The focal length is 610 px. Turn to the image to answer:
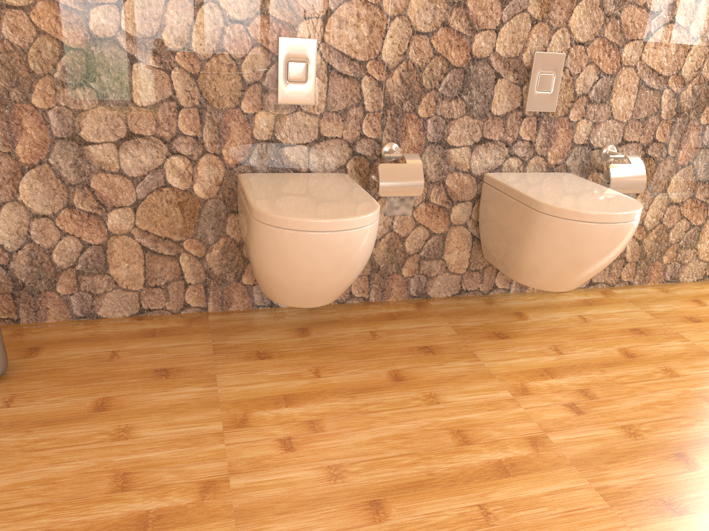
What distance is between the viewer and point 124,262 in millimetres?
1999

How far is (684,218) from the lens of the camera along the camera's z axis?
2565 mm

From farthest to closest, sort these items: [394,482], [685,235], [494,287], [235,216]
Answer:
[685,235], [494,287], [235,216], [394,482]

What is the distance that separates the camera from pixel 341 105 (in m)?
2.00

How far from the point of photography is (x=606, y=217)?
5.99 feet

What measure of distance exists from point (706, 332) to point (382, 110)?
146 cm

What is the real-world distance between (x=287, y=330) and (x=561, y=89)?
129cm

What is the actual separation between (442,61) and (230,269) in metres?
1.00

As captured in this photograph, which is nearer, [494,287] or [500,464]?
[500,464]

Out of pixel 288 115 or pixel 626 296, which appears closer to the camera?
pixel 288 115

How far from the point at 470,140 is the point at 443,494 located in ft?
4.09

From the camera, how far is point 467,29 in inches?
79.3

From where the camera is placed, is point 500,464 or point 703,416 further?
point 703,416

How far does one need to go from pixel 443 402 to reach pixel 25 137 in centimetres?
143

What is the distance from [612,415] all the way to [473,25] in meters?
1.29

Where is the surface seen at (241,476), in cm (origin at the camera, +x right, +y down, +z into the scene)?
(-26, 49, 142)

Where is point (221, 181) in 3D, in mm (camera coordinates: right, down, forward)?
(-429, -272, 1987)

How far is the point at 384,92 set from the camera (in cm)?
202

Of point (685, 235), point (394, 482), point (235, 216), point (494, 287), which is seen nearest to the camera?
point (394, 482)

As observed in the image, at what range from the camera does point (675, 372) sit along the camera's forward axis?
1.99m

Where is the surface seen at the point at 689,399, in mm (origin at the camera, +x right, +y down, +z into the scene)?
(1010, 403, 1849)

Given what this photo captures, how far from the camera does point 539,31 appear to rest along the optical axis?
6.84 ft

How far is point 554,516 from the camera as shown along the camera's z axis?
1365mm
